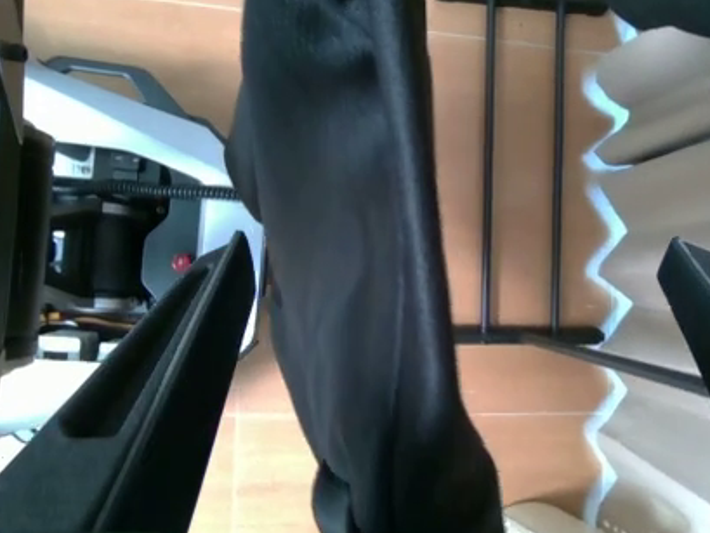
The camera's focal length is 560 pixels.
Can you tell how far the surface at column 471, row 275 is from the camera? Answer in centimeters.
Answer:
approx. 116.1 centimetres
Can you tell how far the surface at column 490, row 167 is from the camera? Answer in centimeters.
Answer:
approx. 115.6 centimetres
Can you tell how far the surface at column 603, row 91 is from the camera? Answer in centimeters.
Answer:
approx. 115.4 centimetres
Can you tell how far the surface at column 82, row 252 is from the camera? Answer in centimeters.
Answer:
approx. 89.2 centimetres
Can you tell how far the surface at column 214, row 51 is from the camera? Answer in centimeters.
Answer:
approx. 110.8 centimetres
